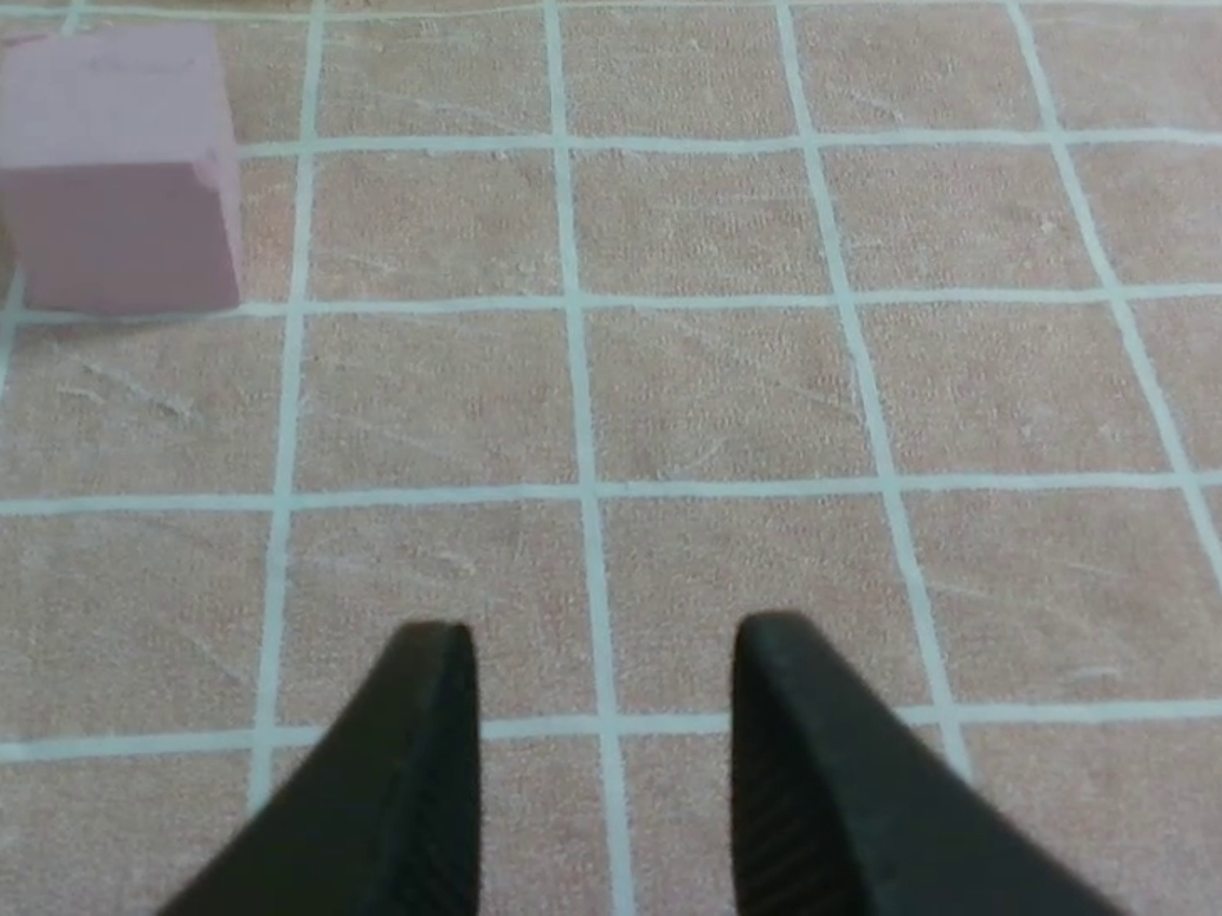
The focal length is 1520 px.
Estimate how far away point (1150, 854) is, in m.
0.205
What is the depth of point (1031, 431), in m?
0.250
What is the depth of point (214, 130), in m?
0.246
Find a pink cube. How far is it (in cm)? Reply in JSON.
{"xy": [115, 145], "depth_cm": 24.0}
